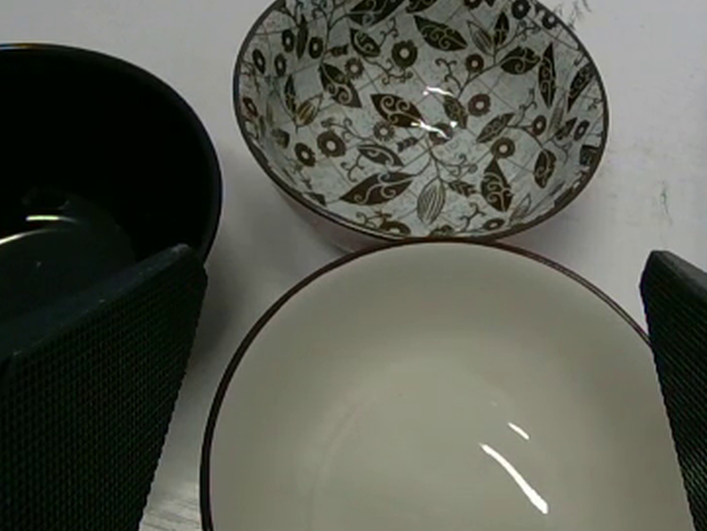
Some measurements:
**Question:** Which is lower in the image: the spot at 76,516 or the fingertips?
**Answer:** The spot at 76,516 is lower in the image.

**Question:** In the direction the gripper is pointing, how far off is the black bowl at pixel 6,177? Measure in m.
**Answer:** Approximately 0.065 metres.

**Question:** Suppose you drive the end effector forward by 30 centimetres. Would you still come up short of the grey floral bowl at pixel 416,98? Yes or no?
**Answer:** No

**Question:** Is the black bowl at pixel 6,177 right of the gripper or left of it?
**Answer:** Hmm, left.

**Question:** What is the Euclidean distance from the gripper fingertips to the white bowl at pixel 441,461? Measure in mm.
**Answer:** The gap is 89 millimetres.

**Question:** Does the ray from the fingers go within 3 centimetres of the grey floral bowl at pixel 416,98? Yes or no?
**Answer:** No

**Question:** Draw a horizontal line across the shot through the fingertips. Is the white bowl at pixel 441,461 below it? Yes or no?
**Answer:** Yes.

